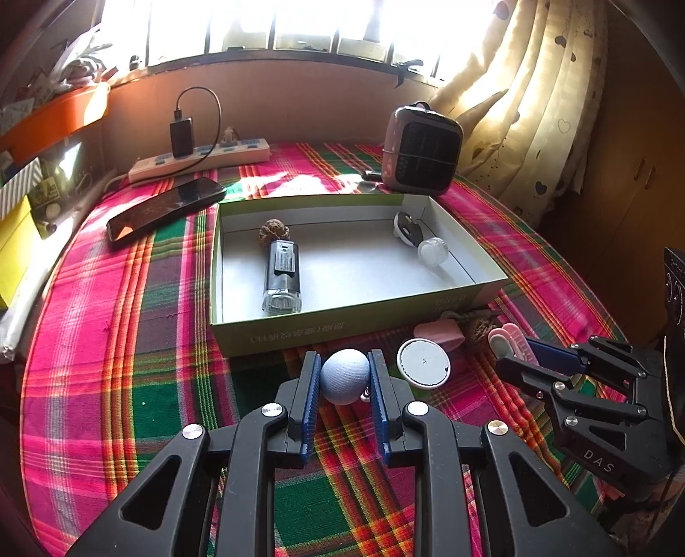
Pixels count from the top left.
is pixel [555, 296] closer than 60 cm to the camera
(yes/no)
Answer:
yes
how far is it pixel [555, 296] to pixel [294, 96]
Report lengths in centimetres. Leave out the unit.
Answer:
60.6
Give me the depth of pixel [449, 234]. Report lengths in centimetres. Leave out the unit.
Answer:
27.4
